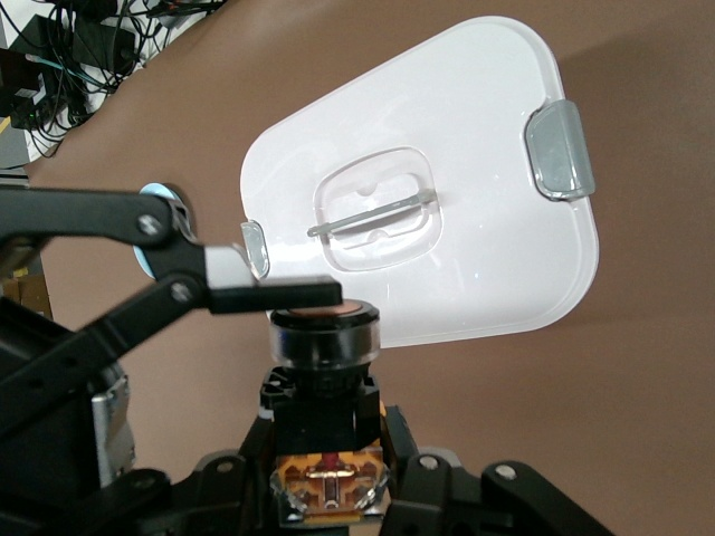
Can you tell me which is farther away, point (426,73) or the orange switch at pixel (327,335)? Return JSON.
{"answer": "point (426,73)"}
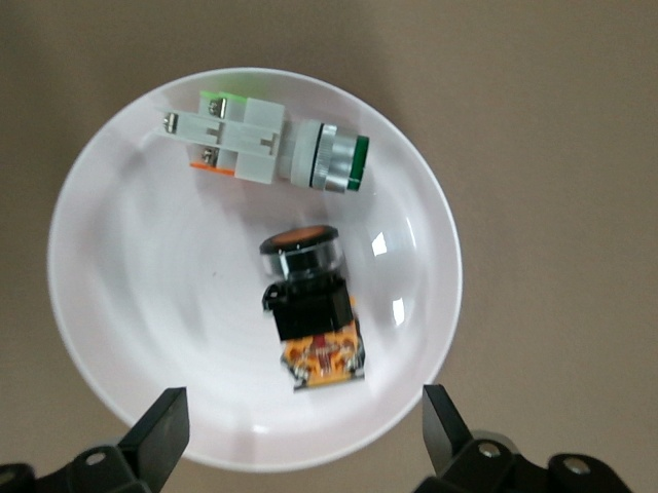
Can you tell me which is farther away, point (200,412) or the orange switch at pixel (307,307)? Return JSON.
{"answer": "point (200,412)"}
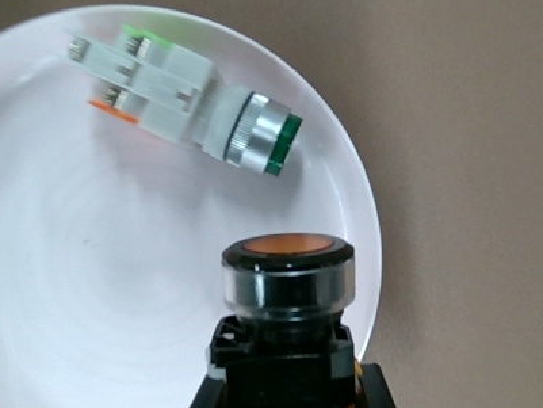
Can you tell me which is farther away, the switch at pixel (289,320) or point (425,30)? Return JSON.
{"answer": "point (425,30)"}
